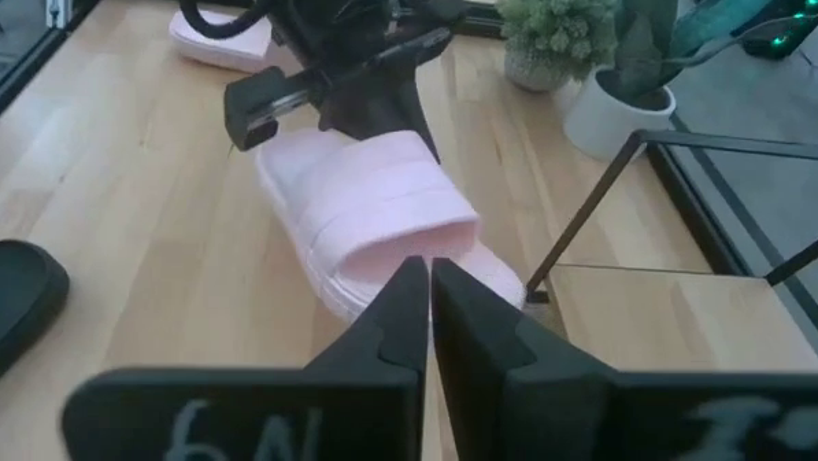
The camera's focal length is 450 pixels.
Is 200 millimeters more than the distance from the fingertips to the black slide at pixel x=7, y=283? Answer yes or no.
No.
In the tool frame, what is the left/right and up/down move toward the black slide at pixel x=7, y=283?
Left: 268 millimeters, down: 97 millimeters.
